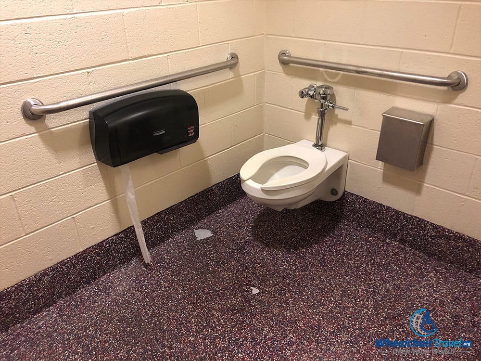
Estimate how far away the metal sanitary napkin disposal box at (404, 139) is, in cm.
163.9
